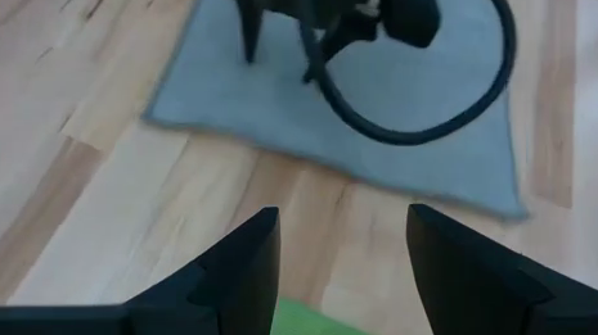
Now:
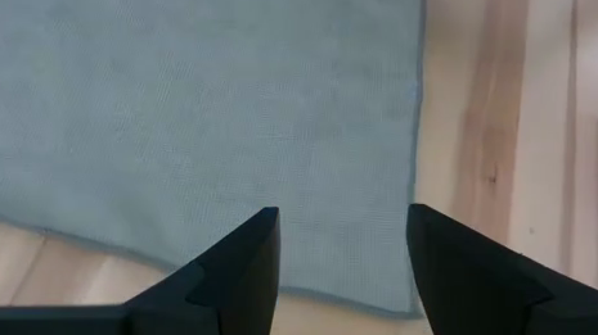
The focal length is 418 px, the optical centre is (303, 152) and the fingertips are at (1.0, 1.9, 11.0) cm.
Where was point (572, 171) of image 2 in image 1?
out of view
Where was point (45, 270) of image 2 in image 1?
[262, 178]
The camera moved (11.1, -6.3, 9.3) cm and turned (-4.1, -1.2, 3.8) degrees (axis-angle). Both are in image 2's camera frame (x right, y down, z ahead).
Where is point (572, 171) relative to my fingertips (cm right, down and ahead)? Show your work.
In image 1: out of view, so can't triangulate
Depth ≈ 28.3 cm
Right of the camera ≈ 18.5 cm
Down from the camera ≈ 1.3 cm
From the fingertips = (right, down, depth) - fingertips = (18.5, 1.3, 28.3) - (1.0, 1.9, 11.0) = (17.5, -0.6, 17.3) cm
If I closed now, would that point be between the fingertips? no
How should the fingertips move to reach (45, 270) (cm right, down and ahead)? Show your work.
In image 1: (262, 178)
Lens distortion: small
Corrected for the turn = (262, 178) rotated by (4.1, 1.2, -3.8) degrees = (272, 150)
Parallax in x = 272 - 45 = 227 px
Pixels from centre = 272 - 303 = -31 px
Depth = (focal length × move right - pixels from centre × move ahead) / parallax = (418 × 11.1 - (-31) × 9.3) / 227 = (4639.8 - (-288.3)) / 227 = 4928.1 / 227 = 21.7 cm
Right of the camera = (x - centre x) × depth / focal length = (45 - 303) × 21.7 / 418 = -13.4 cm
Down from the camera = (y - centre y) × depth / focal length = (270 - 152) × 21.7 / 418 = 6.1 cm
From the fingertips = (right, down, depth) - fingertips = (-13.4, 6.1, 21.7) - (1.0, 1.9, 11.0) = (-14.4, 4.2, 10.7) cm
If I closed now, would that point be between the fingertips? no
